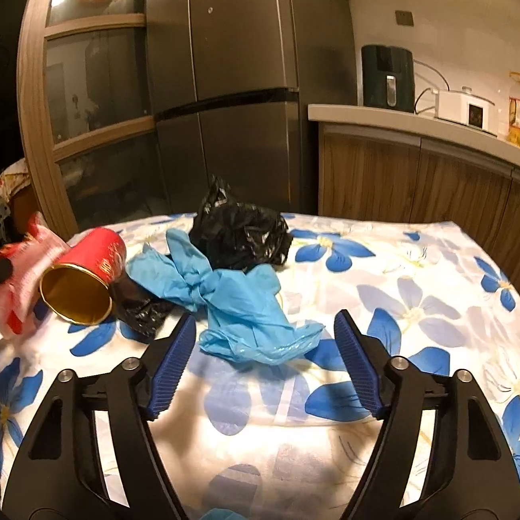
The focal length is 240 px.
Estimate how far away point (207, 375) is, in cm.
13.3
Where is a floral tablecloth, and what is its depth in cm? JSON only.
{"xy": [447, 288], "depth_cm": 19.7}
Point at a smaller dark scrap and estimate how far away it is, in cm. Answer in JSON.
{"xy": [140, 308], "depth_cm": 16.1}
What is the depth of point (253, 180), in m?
0.75
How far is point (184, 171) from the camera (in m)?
0.94
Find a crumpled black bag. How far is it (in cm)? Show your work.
Position in the image: (240, 236)
Endpoints: (197, 212), (285, 262)
Size in pixels = √((285 - 197)² + (262 - 212)²) = 101 px
Actual size ≈ 8.7 cm
Depth = focal length × actual size / size in pixels = 240 × 8.7 / 101 = 20.7 cm
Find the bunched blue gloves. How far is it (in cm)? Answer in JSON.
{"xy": [236, 296], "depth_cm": 14.3}
